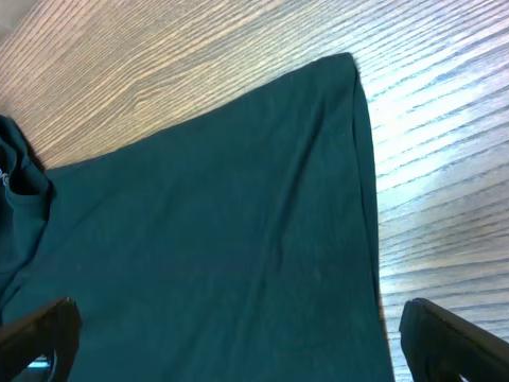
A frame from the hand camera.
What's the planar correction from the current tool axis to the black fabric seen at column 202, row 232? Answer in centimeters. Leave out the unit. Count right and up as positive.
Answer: -3.4, -8.7
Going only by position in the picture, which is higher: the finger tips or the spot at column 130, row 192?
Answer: the spot at column 130, row 192
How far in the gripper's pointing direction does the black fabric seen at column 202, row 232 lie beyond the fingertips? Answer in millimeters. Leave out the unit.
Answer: 184
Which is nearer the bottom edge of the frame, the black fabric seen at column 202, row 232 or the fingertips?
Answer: the fingertips
